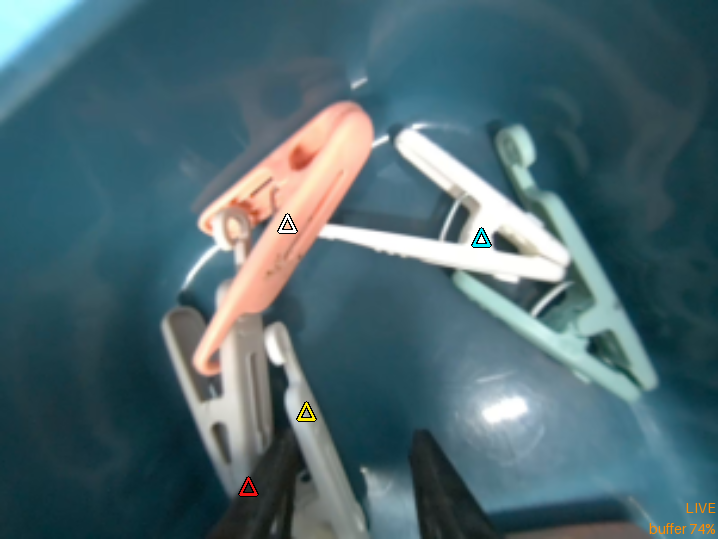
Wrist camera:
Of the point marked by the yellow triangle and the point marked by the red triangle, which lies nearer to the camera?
The point marked by the red triangle is closest.
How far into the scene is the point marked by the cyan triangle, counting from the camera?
Its depth is about 8.3 cm.
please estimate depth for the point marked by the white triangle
Estimated at 7.6 cm.
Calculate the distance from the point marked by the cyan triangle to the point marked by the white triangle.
My estimate is 5.2 cm.
